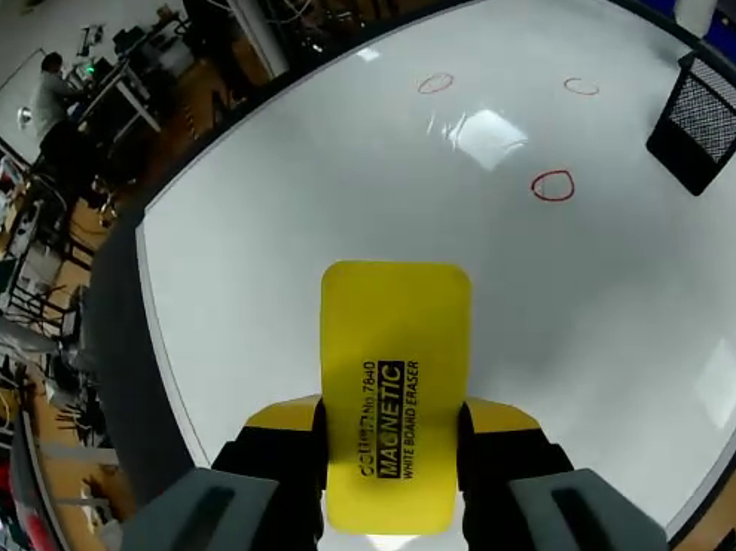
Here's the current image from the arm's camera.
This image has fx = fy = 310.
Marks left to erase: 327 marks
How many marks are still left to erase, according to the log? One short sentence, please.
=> There are 327 marks left to erase.
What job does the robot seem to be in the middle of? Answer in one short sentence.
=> It seems to be wiping red marks off a whiteboard.
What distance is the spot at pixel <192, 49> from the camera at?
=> 262.0 centimeters.
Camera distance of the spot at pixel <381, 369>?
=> 9.2 centimeters.
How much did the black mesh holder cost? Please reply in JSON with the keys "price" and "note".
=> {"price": null, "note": "The price can't be told from the photo."}
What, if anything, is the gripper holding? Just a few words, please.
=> A yellow magnetic whiteboard eraser
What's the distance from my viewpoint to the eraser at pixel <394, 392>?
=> 9.1 centimeters.
